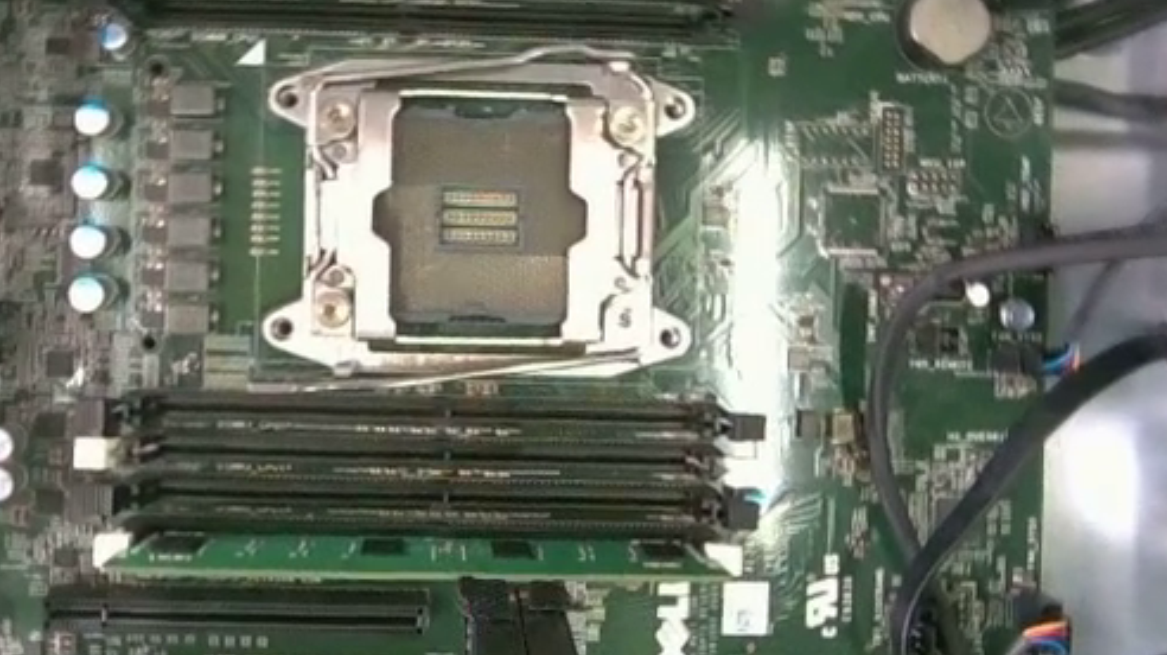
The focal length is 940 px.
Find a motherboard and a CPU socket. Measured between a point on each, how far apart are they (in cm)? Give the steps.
Motherboard: pixel (394, 221), depth ≈ 22.6 cm
CPU socket: pixel (480, 191), depth ≈ 22.7 cm
Difference across the image ≈ 2.2 cm
Depth difference = 22.7 − 22.6 = 0.1 cm
Straight-line distance = √(difference across the image² + depth difference²) = √(2.2² + 0.1²) = 2.2 cm
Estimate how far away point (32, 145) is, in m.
0.227
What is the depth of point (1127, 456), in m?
0.242
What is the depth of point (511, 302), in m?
0.227
